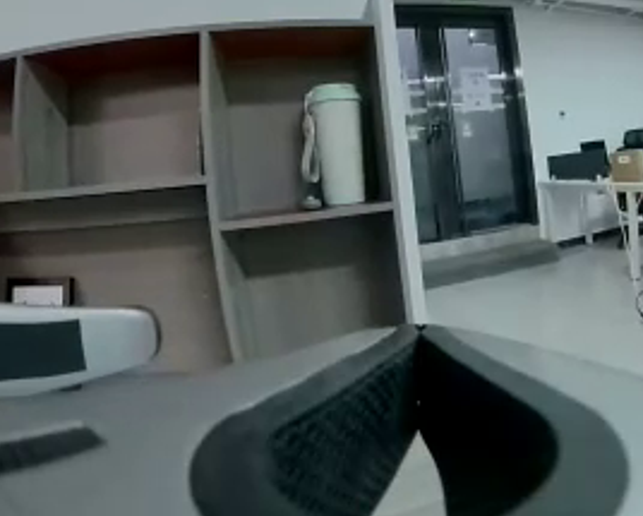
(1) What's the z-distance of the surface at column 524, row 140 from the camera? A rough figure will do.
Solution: 3.0 meters
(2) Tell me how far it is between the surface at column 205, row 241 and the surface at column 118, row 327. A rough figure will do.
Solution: 0.5 meters
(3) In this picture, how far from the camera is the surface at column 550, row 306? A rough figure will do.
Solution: 2.1 meters
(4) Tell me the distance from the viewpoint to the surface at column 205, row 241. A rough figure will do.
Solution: 0.6 meters
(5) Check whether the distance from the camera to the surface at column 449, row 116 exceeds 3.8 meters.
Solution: no
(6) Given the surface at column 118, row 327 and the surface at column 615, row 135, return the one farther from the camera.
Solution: the surface at column 615, row 135
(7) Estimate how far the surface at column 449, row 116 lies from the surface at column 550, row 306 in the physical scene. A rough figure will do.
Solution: 1.9 meters
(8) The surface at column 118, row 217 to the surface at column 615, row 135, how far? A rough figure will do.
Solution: 4.3 meters
